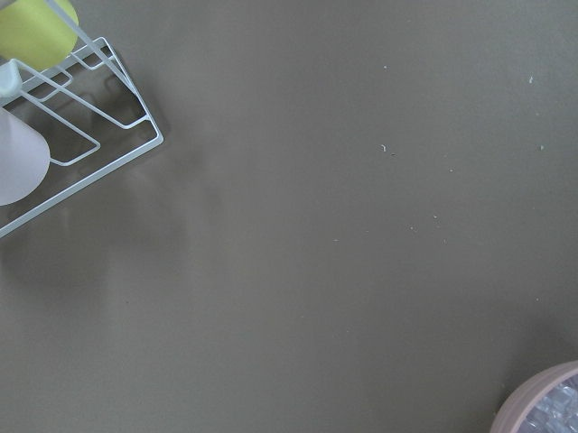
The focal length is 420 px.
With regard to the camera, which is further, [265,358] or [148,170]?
[148,170]

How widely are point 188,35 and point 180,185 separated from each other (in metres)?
0.165

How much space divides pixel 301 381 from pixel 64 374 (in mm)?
230

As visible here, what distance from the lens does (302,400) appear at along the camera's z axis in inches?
15.44

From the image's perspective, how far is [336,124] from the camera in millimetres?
429

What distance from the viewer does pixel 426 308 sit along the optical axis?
1.308 feet

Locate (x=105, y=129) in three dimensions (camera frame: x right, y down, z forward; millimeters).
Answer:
(-192, -93, 437)

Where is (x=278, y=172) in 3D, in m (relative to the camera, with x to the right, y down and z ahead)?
(-0.011, -0.047, 0.425)

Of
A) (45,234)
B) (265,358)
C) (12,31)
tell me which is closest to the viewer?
(12,31)

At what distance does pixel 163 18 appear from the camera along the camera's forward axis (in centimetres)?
45.6

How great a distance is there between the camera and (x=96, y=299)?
1.364 ft

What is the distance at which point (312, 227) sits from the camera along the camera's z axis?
1.362 ft

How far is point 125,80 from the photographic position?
16.37 inches

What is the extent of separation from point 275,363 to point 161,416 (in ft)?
0.392

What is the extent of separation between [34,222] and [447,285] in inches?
16.43

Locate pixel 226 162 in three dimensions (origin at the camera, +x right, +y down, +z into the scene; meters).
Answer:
(-0.064, -0.057, 0.429)

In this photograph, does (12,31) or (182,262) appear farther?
(182,262)

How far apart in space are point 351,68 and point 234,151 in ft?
0.491

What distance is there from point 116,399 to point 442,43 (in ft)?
1.579

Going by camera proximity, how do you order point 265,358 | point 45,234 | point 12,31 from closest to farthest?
point 12,31, point 265,358, point 45,234

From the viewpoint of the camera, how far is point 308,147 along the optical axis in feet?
1.401

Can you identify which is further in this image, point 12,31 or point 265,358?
point 265,358

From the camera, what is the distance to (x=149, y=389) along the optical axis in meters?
0.401
